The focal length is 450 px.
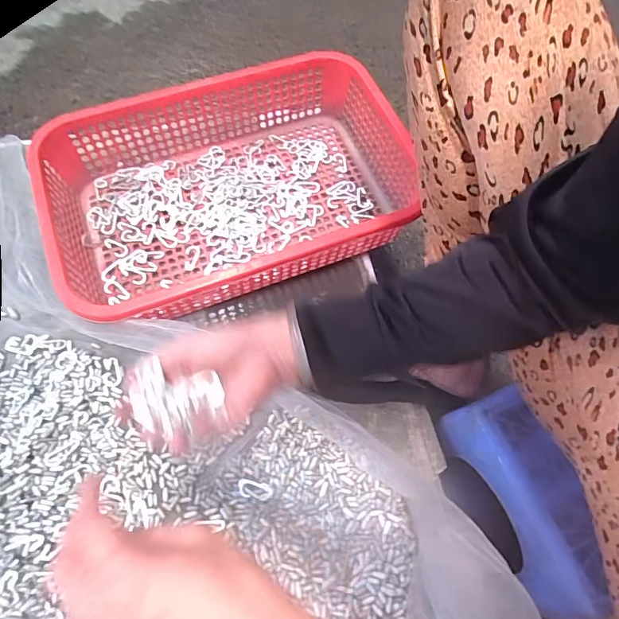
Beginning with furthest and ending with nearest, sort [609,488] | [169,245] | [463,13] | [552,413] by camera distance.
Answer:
1. [169,245]
2. [552,413]
3. [609,488]
4. [463,13]

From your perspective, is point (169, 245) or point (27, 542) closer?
point (27, 542)

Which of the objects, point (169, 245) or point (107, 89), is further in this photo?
point (107, 89)

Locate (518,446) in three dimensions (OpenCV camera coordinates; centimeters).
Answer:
(21.6, 14.2, 47.0)

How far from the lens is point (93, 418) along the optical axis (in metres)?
0.53

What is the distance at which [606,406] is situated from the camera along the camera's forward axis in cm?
35.9

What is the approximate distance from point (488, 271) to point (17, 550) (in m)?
0.48

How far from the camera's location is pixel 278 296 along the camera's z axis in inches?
23.64

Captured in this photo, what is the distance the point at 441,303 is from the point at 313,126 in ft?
1.66

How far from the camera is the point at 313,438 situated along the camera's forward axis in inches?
20.27

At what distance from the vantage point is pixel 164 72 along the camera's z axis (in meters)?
0.96

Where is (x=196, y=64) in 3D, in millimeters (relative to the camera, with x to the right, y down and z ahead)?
(-240, -521, 969)

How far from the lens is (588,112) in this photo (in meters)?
0.32

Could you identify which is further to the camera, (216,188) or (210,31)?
(210,31)

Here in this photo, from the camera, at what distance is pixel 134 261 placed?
2.002 ft

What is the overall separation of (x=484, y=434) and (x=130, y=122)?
1.957 ft

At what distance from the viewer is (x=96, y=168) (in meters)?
0.66

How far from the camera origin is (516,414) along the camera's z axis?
0.48 meters

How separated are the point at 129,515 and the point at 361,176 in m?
0.54

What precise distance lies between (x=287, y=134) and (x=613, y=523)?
0.64 meters

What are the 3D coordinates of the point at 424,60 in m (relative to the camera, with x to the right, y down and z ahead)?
(0.088, -0.191, 0.348)

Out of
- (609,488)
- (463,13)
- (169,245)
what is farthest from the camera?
(169,245)

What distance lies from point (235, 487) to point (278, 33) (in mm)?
978
